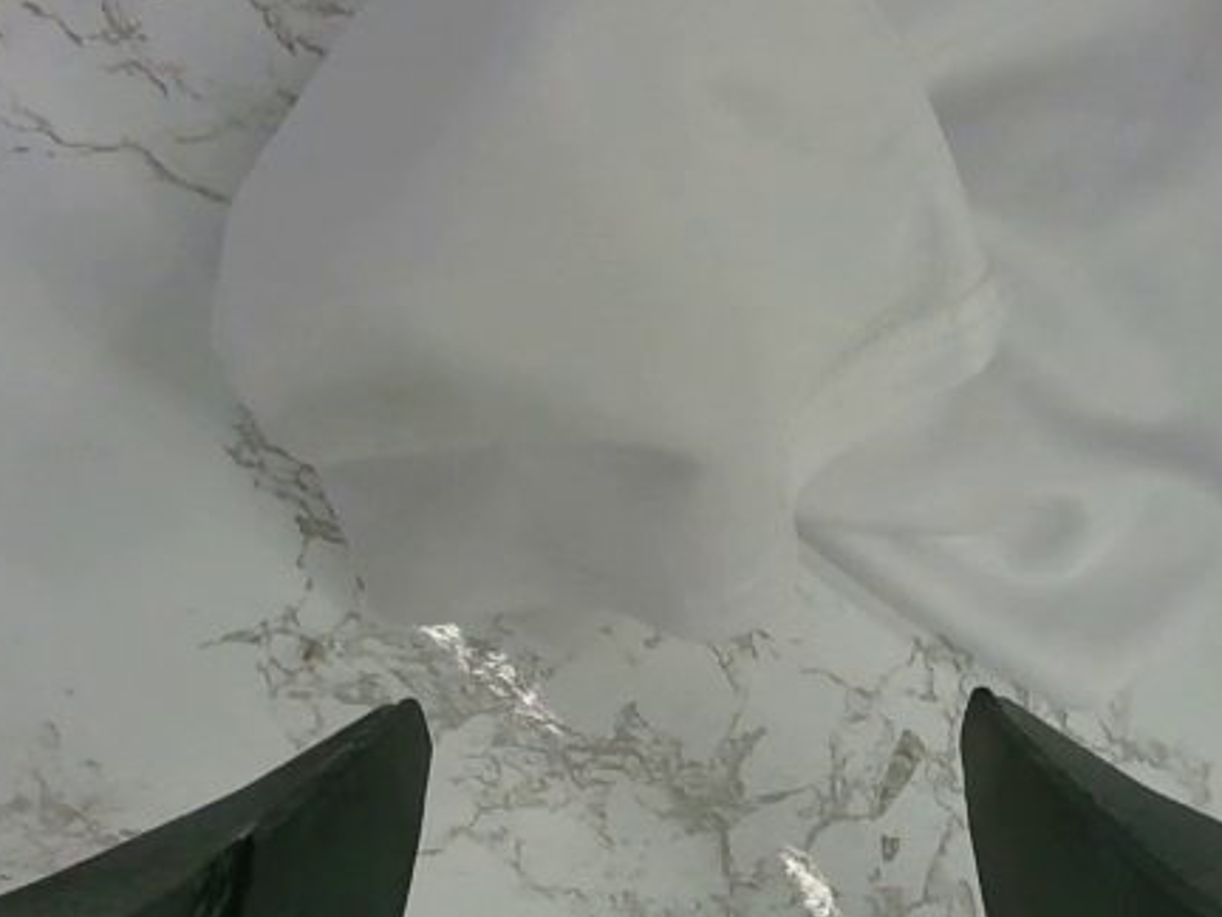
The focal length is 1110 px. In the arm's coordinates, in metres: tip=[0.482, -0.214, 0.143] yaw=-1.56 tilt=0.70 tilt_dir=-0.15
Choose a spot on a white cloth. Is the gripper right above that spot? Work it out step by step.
White cloth: pixel (586, 230)
Going straight down, the gripper lands at: (635, 584)
Error right in the image ≈ -0.010 m
Error up in the image ≈ 0.069 m
Image right, in the arm's axes = (cos(yaw), sin(yaw)) = (cos(-1.56), sin(-1.56)) = (0.011, -1.000)
Image up, in the arm's axes = (-sin(yaw), cos(yaw)) = (1.000, 0.011)
Move = error right · image right + error up · image up = -0.010 · (0.011, -1.000) + 0.069 · (1.000, 0.011) = (0.069, 0.011) m
New position = tip + move = (0.482, -0.214) + (0.069, 0.011) = (0.551, -0.203) m
Distance to move = √(0.069² + 0.011²) = 0.070 m
Lined up (within 0.02 m)? 0.070 ≥ 0.02, so no
